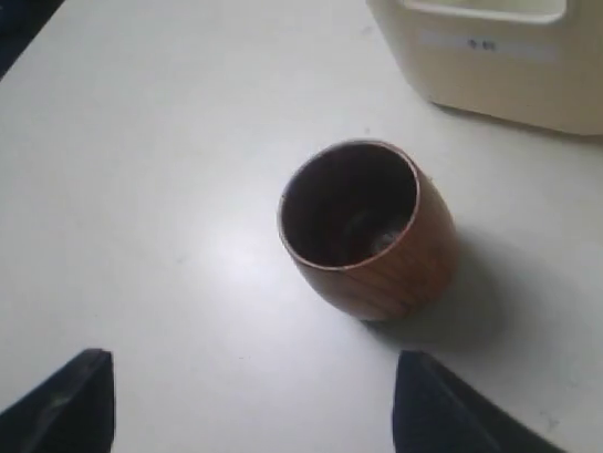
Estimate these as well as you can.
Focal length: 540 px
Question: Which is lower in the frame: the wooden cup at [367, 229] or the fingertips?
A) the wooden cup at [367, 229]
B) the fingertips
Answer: B) the fingertips

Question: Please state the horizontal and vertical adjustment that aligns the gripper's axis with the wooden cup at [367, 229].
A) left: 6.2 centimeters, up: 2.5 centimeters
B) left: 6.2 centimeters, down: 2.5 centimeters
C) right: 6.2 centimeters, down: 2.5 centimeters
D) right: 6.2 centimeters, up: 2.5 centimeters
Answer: C) right: 6.2 centimeters, down: 2.5 centimeters

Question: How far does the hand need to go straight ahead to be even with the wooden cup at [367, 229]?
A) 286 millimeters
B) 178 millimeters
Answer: B) 178 millimeters

